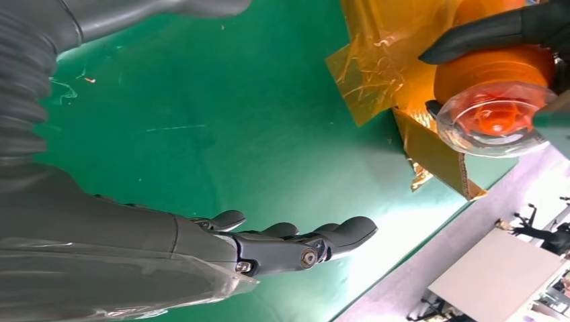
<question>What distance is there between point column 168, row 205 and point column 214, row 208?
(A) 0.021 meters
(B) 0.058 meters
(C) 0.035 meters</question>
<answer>B</answer>
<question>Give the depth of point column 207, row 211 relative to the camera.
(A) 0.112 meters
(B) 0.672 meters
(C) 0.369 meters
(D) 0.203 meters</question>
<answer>C</answer>
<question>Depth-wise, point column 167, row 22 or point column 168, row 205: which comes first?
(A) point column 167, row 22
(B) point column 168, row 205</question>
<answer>A</answer>
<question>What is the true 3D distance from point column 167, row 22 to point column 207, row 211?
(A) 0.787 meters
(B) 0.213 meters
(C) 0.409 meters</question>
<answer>B</answer>
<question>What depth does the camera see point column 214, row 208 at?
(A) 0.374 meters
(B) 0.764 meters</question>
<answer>A</answer>
